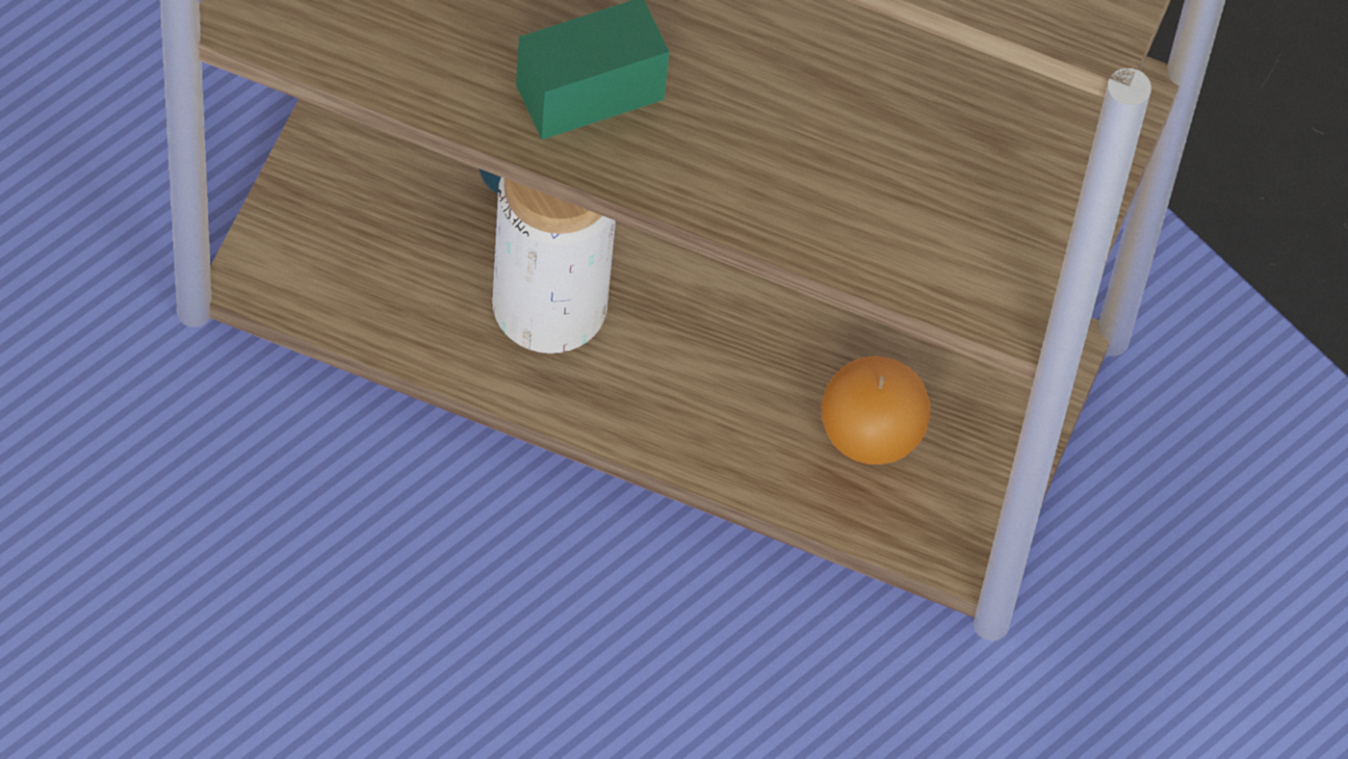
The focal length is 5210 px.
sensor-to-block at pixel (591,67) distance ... 2.66 m
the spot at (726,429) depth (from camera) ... 2.93 m
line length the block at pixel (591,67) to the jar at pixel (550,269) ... 0.22 m
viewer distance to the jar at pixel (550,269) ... 2.86 m
